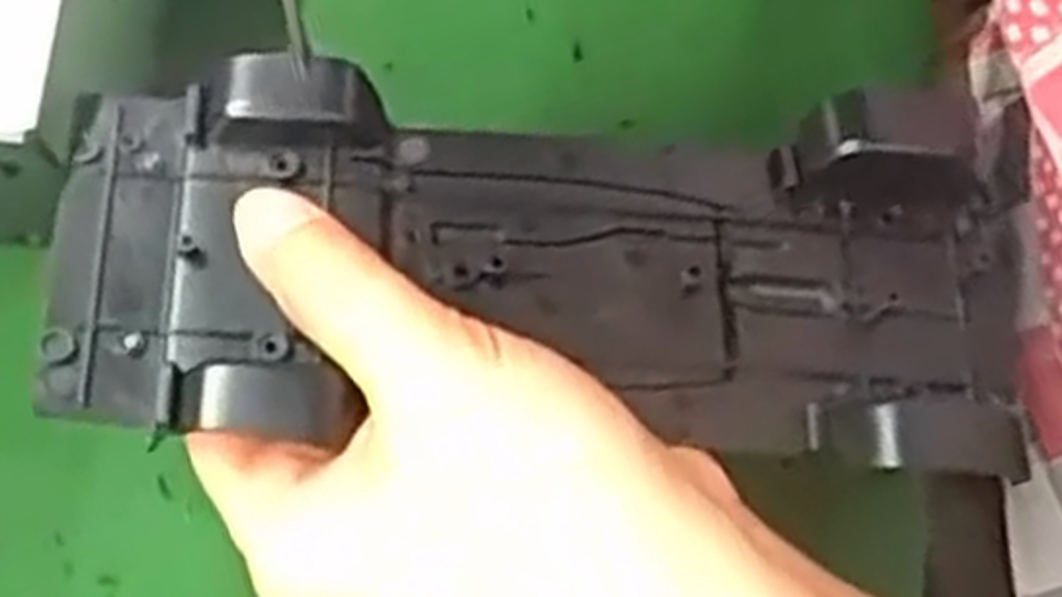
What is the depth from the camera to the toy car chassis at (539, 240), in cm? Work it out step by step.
Edge pixels: (49, 240), (1016, 285)
Real span across the line of sight: about 19.1 cm
Apparent span = sqrt((1016 - 49)^2 + (285 - 240)^2) = 968 px
Focal length: about 1490 px
Depth = focal length * real span / apparent span = 1490 * 19.1 / 968 = 29.4 cm
